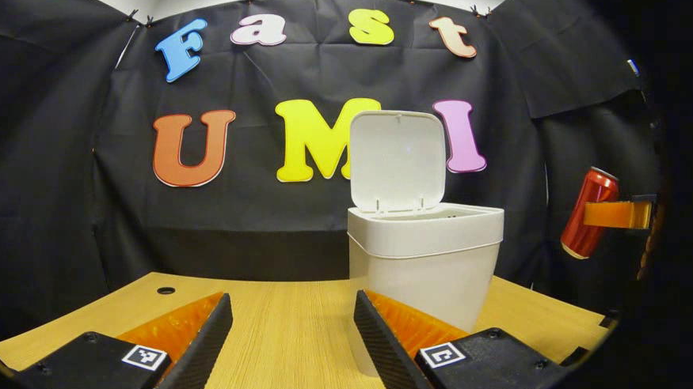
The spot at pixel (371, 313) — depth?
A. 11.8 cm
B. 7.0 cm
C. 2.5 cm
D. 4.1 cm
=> A.
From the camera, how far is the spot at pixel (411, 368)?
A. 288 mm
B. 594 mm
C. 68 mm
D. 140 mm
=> C.
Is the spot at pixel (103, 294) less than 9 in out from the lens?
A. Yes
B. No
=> B.
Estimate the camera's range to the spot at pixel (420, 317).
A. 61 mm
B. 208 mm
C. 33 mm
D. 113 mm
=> D.
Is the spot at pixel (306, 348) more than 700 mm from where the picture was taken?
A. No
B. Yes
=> A.
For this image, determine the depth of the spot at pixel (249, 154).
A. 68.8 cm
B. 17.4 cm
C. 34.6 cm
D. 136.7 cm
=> A.
